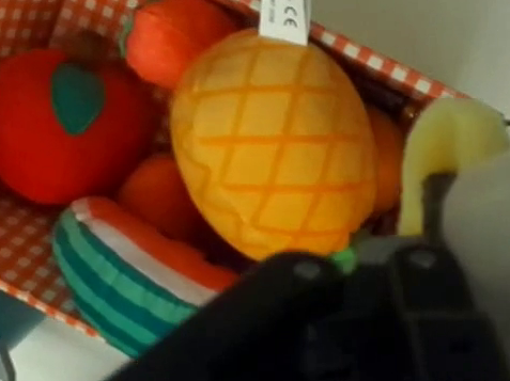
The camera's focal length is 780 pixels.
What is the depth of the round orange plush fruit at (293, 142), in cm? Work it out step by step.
Physical span ≈ 8.0 cm
Endpoints: (173, 150), (372, 137)
Apparent span = √((372 − 173)² + (150 − 137)²) = 199 px
Depth = focal length × physical span ÷ apparent span = 780 × 8.0 ÷ 199 = 31.4 cm
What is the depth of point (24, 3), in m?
0.411
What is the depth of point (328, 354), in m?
0.119
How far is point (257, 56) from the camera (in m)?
0.305
